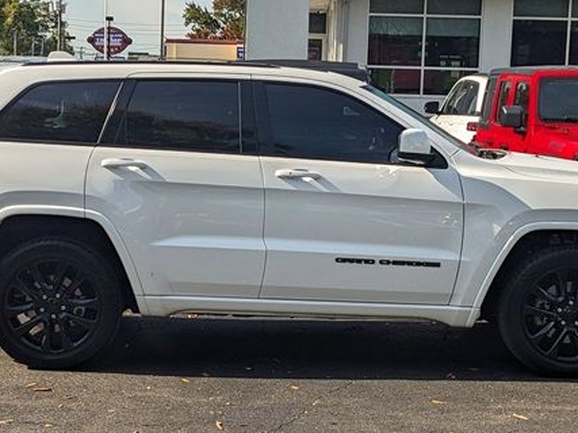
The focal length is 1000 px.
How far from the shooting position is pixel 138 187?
5.91m

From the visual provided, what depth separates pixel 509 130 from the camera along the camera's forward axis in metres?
9.67

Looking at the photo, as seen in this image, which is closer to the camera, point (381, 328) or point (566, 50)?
point (381, 328)

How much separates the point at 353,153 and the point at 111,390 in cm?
199

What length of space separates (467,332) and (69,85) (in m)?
3.36

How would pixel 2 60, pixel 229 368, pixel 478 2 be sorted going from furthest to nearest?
pixel 478 2 → pixel 2 60 → pixel 229 368

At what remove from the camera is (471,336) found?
23.7ft

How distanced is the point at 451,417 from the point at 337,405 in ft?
2.05

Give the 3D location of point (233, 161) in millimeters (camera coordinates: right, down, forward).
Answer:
(-331, -326, 5941)

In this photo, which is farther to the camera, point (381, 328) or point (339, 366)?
point (381, 328)

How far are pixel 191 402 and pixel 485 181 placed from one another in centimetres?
214

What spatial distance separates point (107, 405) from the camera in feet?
17.8

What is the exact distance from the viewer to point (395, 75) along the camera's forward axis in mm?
22556

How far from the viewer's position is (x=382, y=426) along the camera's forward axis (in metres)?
5.12

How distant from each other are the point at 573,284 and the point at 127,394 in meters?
2.71

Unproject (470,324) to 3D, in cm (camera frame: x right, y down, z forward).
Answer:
(110, 66, 606)

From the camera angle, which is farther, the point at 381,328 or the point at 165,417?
the point at 381,328

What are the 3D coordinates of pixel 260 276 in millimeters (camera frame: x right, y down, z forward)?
(-169, 359, 5923)

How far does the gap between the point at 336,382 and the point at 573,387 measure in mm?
1404

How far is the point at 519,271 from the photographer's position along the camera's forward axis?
5.96 metres

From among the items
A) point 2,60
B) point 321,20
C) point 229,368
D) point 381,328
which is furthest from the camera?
point 321,20

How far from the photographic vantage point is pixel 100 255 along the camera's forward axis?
602 centimetres

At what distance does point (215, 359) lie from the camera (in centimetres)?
644
